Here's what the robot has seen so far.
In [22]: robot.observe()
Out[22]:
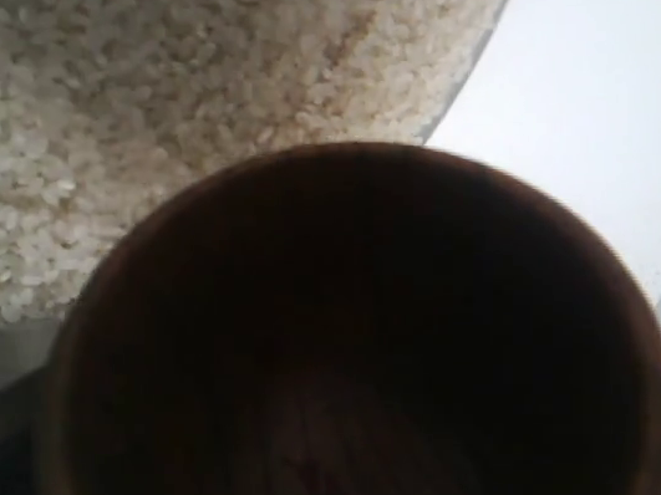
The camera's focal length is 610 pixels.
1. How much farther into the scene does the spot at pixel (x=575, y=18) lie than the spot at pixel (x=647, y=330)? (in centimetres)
14.6 centimetres
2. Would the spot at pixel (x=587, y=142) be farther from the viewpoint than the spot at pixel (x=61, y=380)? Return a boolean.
true
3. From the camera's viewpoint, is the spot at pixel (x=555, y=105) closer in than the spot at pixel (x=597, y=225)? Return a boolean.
true
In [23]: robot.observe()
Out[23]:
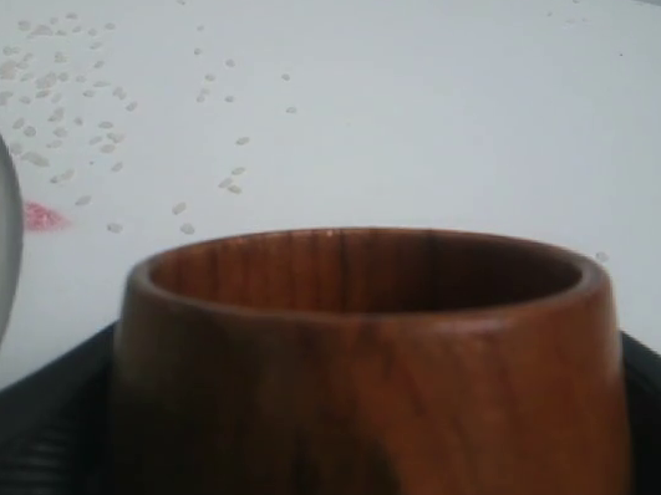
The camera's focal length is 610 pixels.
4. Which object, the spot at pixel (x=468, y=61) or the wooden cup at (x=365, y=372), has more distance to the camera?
the spot at pixel (x=468, y=61)
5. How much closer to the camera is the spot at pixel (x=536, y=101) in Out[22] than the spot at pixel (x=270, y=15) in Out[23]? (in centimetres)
6.3 centimetres
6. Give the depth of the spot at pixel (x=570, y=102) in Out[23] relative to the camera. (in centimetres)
28.5 centimetres
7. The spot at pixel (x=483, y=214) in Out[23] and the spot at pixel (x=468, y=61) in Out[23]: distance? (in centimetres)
11.2 centimetres
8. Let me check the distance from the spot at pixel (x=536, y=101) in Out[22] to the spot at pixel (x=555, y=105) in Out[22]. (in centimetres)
1.4 centimetres
